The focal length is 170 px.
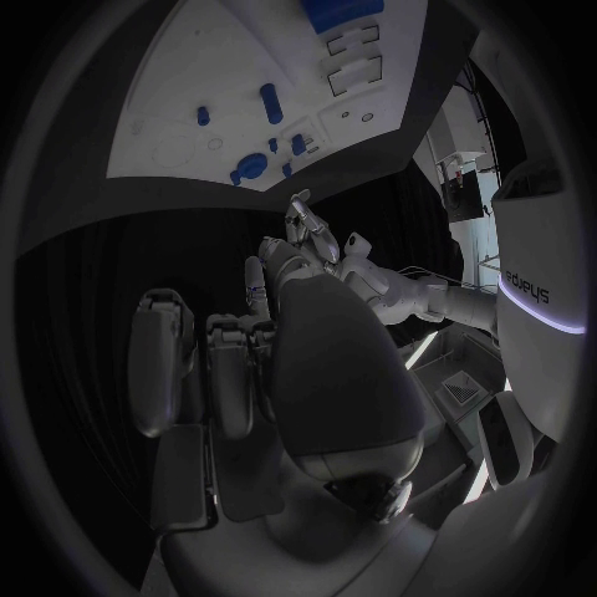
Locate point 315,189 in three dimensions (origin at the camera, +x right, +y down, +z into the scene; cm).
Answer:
(8.1, -33.2, 58.6)

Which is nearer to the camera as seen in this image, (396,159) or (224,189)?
(224,189)

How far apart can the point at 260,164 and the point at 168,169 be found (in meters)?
0.17

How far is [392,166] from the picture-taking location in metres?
0.49

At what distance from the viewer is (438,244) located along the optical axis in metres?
1.12

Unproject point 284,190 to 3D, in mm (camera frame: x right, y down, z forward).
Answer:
(-33, -283, 509)

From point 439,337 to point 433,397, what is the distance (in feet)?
2.75

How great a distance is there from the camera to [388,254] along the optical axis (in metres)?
1.12

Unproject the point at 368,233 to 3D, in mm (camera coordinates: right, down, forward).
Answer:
(527, -365, 1075)

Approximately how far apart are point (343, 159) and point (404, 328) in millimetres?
1186

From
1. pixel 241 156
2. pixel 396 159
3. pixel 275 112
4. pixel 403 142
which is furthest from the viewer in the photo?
pixel 396 159

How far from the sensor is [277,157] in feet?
0.98

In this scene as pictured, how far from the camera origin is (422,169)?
1008 millimetres

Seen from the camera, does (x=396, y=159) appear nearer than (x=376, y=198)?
Yes

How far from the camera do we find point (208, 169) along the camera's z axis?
9.59 inches

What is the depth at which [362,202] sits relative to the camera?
1.03 metres

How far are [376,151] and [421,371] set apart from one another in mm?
2897

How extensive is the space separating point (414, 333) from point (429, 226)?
2.470ft

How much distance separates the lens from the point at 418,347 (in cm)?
158.2

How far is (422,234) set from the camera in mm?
1127

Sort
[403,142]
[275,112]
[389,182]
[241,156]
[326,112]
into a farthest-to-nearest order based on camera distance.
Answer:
[389,182] → [403,142] → [241,156] → [326,112] → [275,112]

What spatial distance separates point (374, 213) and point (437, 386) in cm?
249.5

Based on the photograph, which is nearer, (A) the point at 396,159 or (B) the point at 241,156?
(B) the point at 241,156
